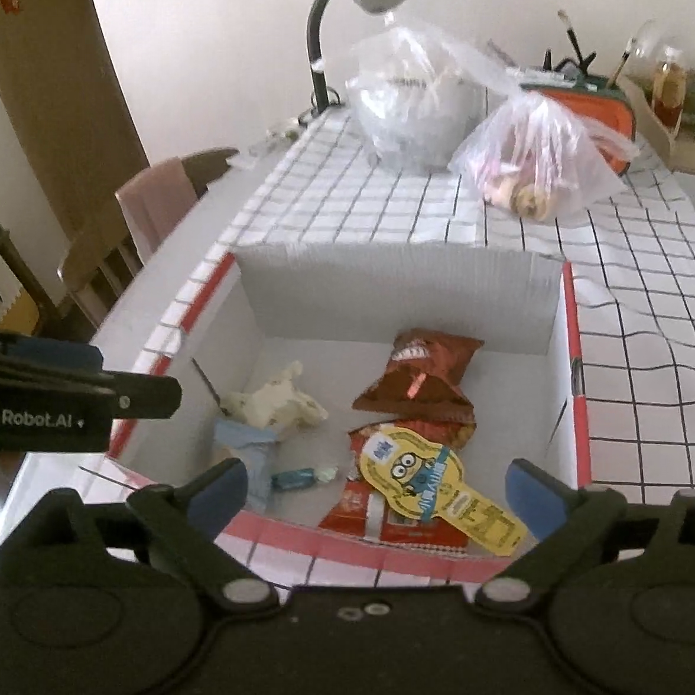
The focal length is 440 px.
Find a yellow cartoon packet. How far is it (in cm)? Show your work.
Location: (418, 475)
Edges: (431, 518), (459, 459)
Size in pixels = √((459 - 431)² + (518 - 459)²) = 65 px
Physical size ≈ 4.2 cm
Depth = focal length · physical size / size in pixels = 440 · 4.2 / 65 = 28.4 cm
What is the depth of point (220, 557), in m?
0.064
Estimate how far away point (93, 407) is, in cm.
11.5
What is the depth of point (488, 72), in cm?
41.6
